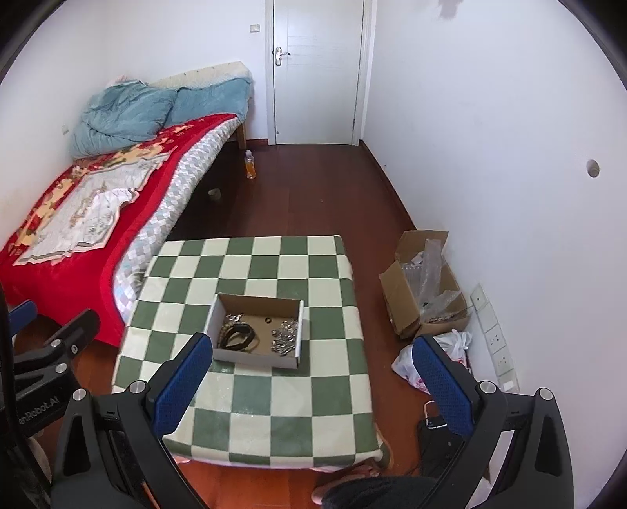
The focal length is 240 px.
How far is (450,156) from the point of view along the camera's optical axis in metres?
0.881

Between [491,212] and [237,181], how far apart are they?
1691 mm

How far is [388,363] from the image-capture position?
88.3cm

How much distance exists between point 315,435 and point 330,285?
1.122ft

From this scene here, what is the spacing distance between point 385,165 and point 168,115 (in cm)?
188.5

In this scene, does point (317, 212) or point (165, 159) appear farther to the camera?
point (317, 212)

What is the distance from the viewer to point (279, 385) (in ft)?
1.375

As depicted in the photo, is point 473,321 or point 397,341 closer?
point 473,321

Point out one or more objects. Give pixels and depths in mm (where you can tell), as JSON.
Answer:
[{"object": "box", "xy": [235, 354], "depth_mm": 400}, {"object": "ring", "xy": [267, 321]}]

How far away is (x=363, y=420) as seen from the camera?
37.6cm

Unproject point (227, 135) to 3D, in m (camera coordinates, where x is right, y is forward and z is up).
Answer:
(-0.586, 1.420, 0.901)

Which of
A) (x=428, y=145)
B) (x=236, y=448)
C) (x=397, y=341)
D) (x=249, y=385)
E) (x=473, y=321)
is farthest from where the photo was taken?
(x=428, y=145)

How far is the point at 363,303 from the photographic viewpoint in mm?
1075

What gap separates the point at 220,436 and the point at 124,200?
88.2 centimetres

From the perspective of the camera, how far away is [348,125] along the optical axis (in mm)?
2138

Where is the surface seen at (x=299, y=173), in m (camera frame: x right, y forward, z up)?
(-0.100, 1.840, 0.742)

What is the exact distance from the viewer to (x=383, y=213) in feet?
5.030

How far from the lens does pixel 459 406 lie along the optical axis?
0.063m
